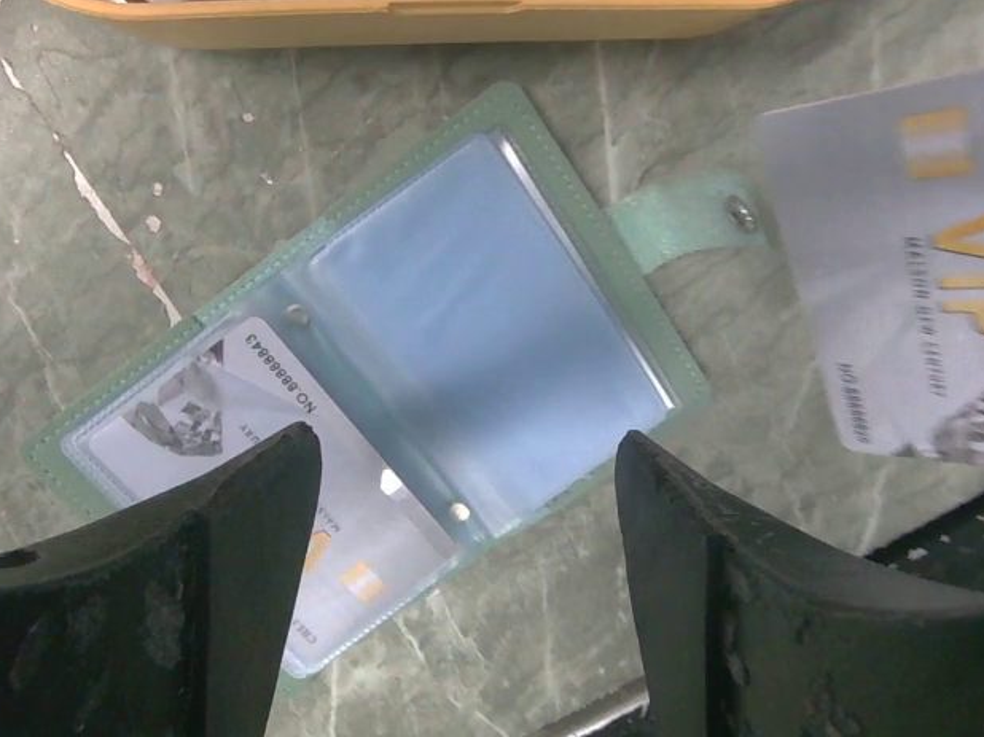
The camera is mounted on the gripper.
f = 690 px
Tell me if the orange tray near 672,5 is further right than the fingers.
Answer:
Yes
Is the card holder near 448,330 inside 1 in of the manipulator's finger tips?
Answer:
No
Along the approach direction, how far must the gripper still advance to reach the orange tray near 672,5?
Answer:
5.5 cm
